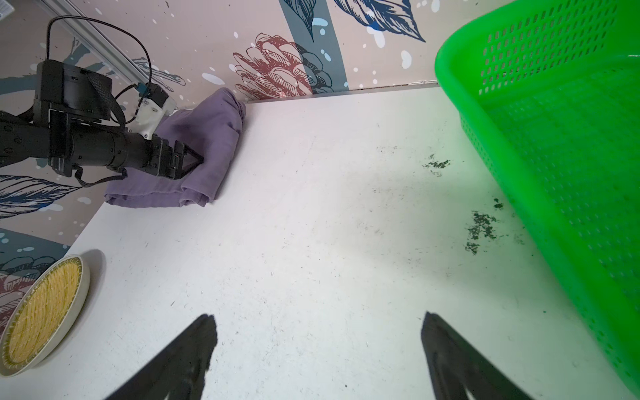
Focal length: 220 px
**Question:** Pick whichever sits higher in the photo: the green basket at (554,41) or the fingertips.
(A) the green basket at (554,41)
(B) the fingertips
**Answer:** (A) the green basket at (554,41)

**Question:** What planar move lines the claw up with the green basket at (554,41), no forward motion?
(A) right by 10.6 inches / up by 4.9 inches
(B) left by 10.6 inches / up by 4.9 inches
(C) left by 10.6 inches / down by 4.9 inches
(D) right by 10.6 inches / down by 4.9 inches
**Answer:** (A) right by 10.6 inches / up by 4.9 inches

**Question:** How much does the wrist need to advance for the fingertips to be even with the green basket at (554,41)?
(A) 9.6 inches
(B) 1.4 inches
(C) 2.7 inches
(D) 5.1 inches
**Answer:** (A) 9.6 inches

